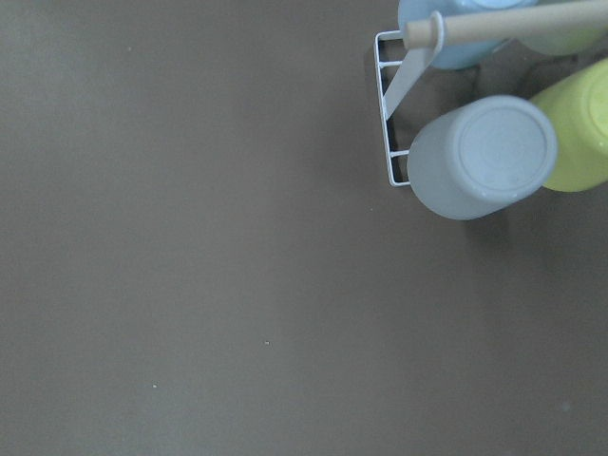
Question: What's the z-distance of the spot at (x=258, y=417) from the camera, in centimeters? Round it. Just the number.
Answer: 39

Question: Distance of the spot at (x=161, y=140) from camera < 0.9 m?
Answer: Yes.

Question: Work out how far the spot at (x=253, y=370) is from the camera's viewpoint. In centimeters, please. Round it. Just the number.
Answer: 39

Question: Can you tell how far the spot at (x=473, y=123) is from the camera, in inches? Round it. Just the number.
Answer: 9

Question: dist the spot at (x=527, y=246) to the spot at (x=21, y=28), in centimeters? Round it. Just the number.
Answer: 49

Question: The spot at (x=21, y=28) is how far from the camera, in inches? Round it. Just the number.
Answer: 16

